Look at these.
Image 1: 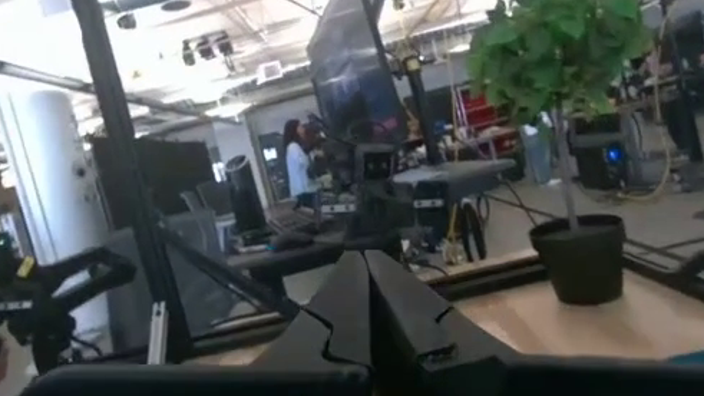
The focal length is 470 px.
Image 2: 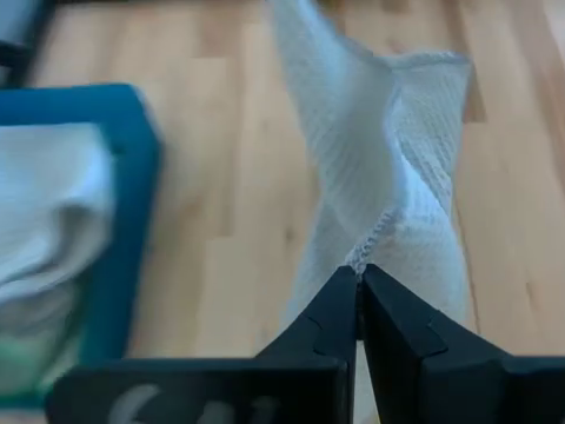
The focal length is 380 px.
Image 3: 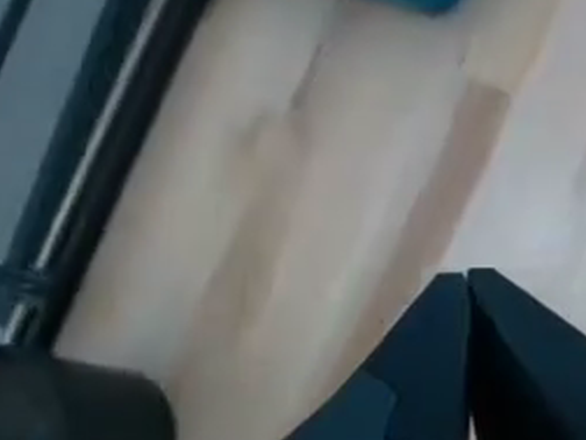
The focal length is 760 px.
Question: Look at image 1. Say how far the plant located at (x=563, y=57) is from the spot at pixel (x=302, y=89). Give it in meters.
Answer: approximately 4.27 m

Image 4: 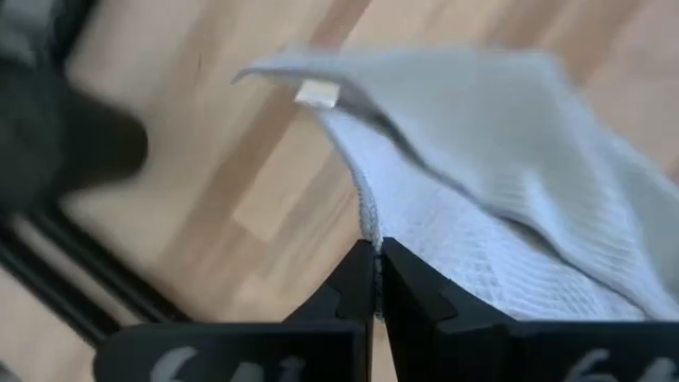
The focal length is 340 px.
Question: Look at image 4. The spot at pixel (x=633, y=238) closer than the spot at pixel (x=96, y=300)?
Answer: yes

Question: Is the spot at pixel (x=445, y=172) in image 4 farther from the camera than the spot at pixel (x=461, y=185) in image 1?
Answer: no

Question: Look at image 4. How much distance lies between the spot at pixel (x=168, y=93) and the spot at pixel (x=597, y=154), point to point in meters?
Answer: approximately 0.36 m

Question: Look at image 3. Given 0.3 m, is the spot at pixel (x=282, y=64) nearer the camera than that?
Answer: no

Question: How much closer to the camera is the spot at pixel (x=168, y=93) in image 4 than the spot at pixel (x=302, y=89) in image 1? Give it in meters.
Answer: 4.35 m

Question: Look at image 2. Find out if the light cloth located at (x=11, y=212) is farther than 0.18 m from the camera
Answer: yes

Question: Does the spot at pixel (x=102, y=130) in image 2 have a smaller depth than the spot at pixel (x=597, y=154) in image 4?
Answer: no

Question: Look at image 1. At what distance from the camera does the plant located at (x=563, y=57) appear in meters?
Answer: approximately 0.58 m

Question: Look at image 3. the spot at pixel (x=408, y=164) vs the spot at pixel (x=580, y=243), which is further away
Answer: the spot at pixel (x=408, y=164)

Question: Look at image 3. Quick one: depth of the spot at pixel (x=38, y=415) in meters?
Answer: approximately 0.41 m

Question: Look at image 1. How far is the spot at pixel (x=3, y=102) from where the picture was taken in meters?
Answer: approximately 3.45 m

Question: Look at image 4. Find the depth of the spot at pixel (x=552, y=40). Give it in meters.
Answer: approximately 0.26 m

